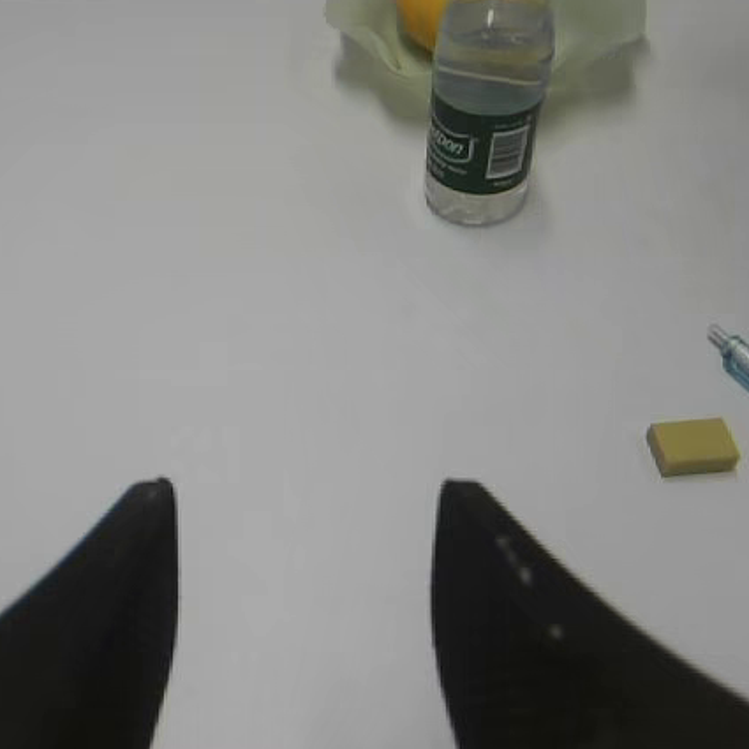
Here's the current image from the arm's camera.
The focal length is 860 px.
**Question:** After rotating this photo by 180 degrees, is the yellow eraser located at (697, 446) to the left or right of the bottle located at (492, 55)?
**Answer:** left

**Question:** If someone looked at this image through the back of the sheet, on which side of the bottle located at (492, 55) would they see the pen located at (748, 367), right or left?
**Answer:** left

